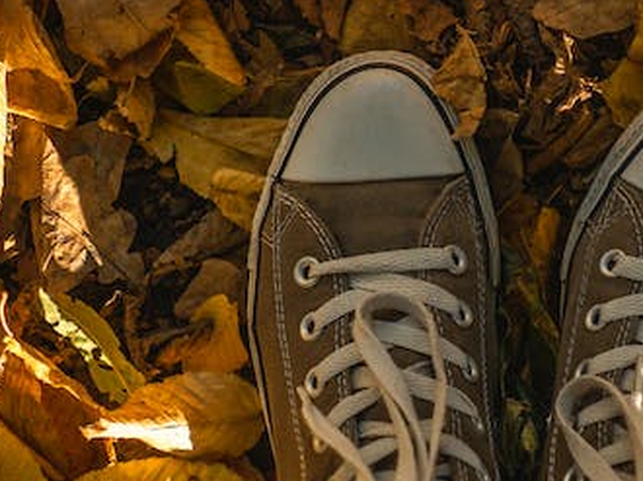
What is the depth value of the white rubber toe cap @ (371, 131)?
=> about 63.7 cm
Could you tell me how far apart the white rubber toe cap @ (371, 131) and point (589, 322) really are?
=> about 12.1 cm
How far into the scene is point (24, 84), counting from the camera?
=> about 62.2 cm
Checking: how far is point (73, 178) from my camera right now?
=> about 63.4 cm
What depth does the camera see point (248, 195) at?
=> about 64.5 cm
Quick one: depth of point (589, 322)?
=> about 64.4 cm
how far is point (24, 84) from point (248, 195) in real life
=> about 10.0 cm
